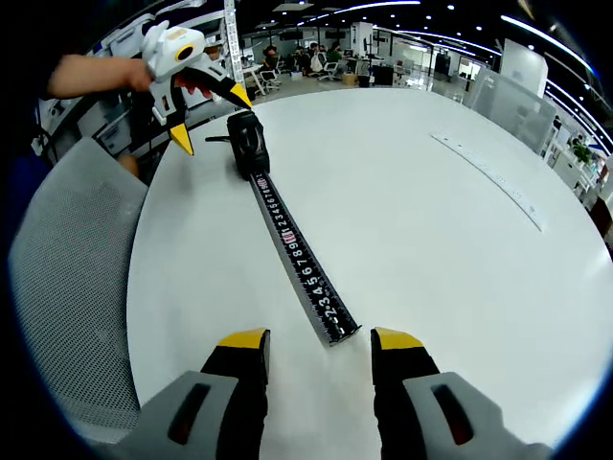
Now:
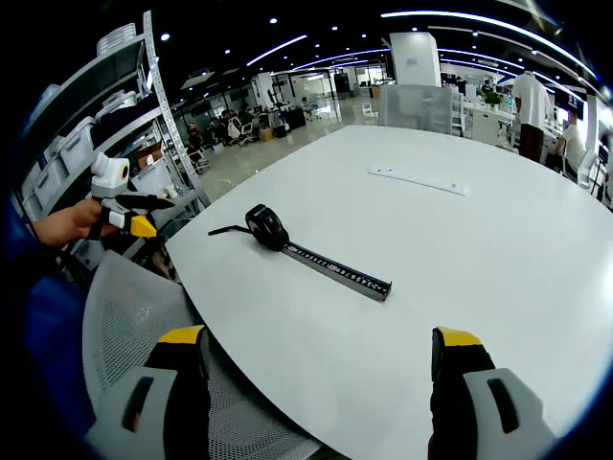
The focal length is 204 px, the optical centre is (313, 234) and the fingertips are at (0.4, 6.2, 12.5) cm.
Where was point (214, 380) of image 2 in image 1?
[108, 298]
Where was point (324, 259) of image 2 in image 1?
[288, 217]
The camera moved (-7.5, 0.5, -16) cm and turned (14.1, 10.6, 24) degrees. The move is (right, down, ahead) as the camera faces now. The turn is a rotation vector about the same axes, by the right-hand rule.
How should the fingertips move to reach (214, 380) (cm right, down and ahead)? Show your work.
In image 1: (108, 298)
Lens distortion: too large to triangulate
Estimated depth ≈ 21.7 cm
Right of the camera ≈ -14.8 cm
Down from the camera ≈ 21.6 cm
From the fingertips = (right, down, depth) - fingertips = (-14.8, 21.6, 21.7) - (0.4, 6.2, 12.5) = (-15.2, 15.4, 9.2) cm
Between the fingers? no
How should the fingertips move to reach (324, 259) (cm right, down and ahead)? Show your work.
In image 1: (288, 217)
Lens distortion: small
Corrected for the turn = (288, 217) rotated by (-14.1, -10.6, -24) degrees = (254, 287)
Parallax in x = 254 - 324 = -70 px
Pixels from centre = 254 - 313 = -59 px
Depth = (focal length · move right - pixels from centre · move ahead) / parallax = (204 · (-7.5) - (-59) · (-16)) / (-70) = (-1530 - 944) / (-70) = -2474 / (-70) = 35.3 cm
Right of the camera ≈ 1.8 cm
Down from the camera ≈ 4.2 cm
From the fingertips = (right, down, depth) - fingertips = (1.8, 4.2, 35.3) - (0.4, 6.2, 12.5) = (1.4, -2.0, 22.8) cm
Between the fingers? no
